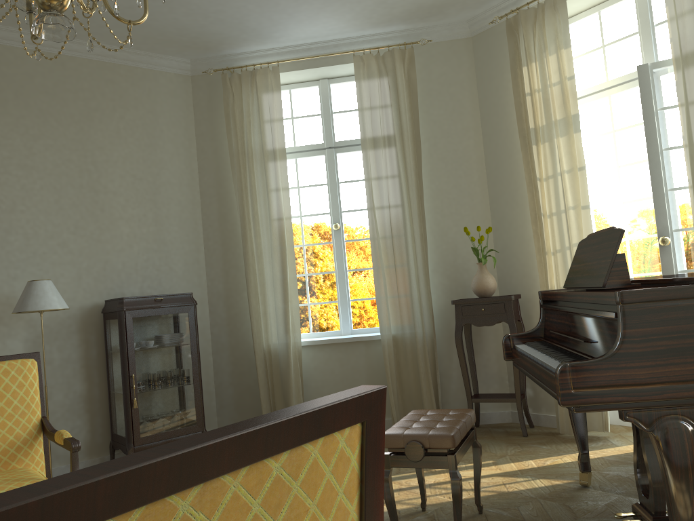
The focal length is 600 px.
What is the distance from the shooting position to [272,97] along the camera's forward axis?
18.1 ft

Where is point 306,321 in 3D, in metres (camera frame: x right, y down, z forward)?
(-0.39, 0.60, 5.89)

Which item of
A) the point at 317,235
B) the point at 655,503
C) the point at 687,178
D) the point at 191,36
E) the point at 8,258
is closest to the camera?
the point at 655,503

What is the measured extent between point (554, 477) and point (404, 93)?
133 inches

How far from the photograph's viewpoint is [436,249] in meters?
5.45

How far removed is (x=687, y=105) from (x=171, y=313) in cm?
402

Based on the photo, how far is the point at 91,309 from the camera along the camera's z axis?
504cm

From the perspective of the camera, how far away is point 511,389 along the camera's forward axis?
530 cm

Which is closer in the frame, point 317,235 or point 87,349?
point 87,349

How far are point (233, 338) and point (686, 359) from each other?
4.18 meters

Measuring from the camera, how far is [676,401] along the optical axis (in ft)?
7.12

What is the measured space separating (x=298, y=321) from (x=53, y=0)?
380cm

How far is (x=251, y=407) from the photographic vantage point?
5.58 m

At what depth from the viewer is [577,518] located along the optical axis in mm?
3057

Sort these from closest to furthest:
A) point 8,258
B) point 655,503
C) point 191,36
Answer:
1. point 655,503
2. point 8,258
3. point 191,36

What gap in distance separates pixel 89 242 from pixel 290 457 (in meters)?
4.84

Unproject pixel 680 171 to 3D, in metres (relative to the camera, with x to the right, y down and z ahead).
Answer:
(2.34, -0.62, 4.21)

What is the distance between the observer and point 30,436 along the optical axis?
2.96 metres

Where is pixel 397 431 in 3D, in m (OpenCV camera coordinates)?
(0.24, 0.82, 2.89)

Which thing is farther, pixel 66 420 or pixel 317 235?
pixel 317 235

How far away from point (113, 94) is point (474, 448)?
14.0 feet

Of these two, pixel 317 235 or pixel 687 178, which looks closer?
pixel 687 178

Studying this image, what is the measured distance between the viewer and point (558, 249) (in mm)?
4676
